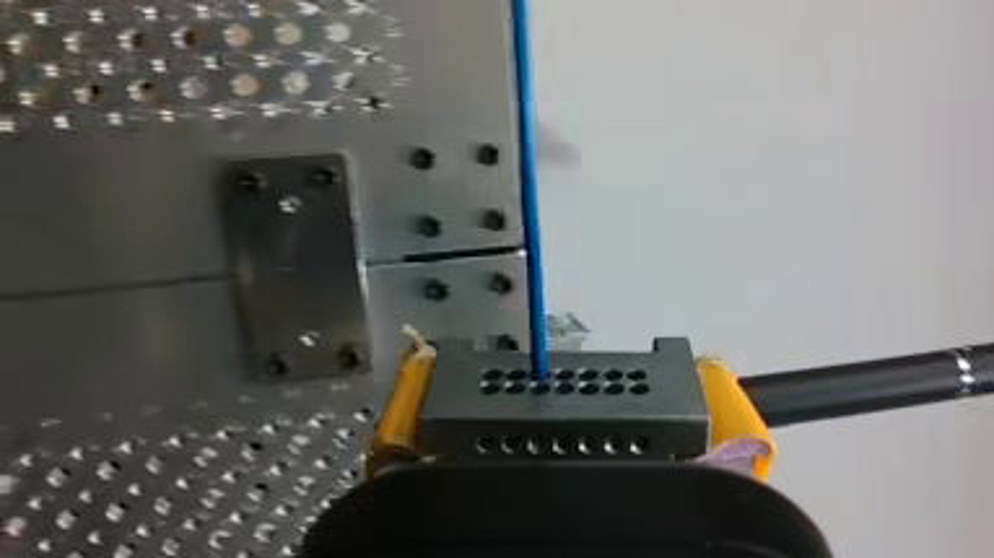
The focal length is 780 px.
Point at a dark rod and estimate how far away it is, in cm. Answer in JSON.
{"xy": [935, 369], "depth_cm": 46.1}
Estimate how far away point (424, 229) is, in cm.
35.4
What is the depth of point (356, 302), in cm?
34.9
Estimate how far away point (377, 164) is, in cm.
34.4
